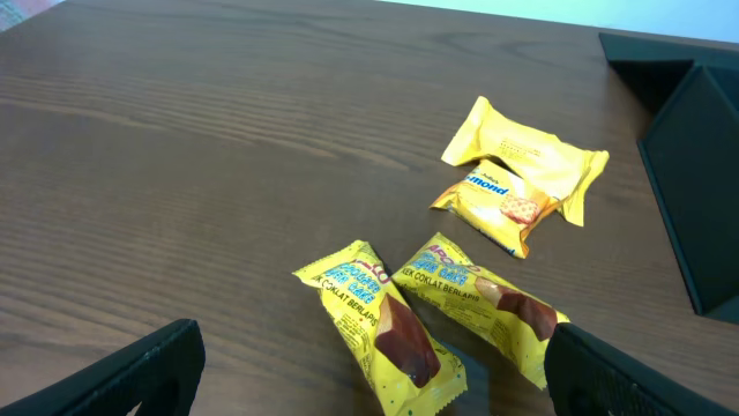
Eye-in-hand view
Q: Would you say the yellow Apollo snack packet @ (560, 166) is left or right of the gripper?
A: right
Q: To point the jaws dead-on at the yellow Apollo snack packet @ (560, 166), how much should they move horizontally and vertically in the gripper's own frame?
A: right by 5.5 in and down by 0.9 in
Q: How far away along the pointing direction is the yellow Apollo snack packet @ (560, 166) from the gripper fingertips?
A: 7.6 in
